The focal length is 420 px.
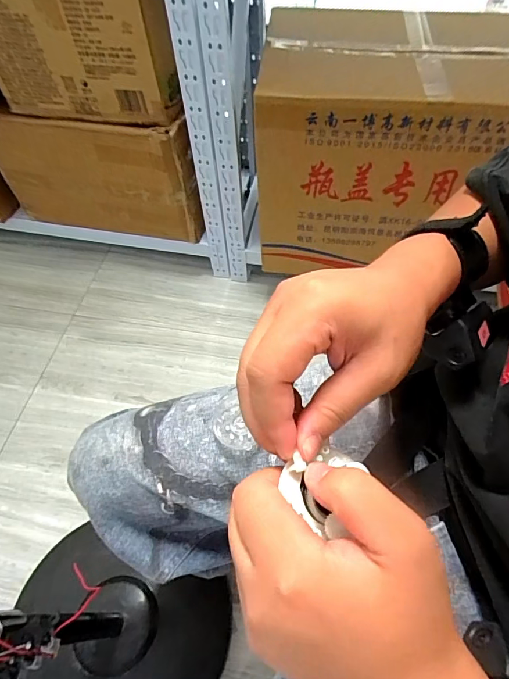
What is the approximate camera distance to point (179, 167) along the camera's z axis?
38.91 inches

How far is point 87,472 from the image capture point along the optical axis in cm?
42.1

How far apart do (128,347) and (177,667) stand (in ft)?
2.458

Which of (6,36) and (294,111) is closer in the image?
(294,111)

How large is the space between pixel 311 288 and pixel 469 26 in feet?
3.650

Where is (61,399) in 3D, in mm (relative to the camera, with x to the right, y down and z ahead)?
(-494, 156, 1100)

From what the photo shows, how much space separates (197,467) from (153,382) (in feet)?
2.437

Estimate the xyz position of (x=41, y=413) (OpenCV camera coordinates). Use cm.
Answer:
(-53.7, 18.9, 108.3)

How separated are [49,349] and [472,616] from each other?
45.88 inches

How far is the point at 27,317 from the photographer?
1241 millimetres

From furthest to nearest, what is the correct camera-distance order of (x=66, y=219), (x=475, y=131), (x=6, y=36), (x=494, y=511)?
(x=66, y=219), (x=6, y=36), (x=475, y=131), (x=494, y=511)

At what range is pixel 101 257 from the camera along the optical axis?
53.22 inches

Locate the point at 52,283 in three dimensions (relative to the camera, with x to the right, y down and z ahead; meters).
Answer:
(-0.613, -0.168, 1.309)

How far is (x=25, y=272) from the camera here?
1.340m

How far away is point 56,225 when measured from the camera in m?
1.271

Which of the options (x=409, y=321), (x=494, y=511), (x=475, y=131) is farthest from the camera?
(x=475, y=131)

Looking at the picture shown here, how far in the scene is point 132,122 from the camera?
93.6 cm

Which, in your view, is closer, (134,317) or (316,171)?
(316,171)

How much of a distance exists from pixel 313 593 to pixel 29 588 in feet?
2.956

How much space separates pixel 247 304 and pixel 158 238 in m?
0.314

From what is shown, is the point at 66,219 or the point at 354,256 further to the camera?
the point at 66,219

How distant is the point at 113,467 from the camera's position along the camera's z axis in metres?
0.413

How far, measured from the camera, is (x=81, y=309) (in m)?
1.250
